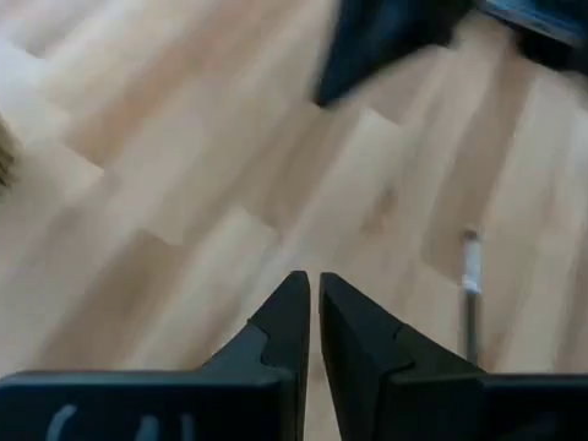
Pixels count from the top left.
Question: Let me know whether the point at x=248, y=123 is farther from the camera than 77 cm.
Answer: no

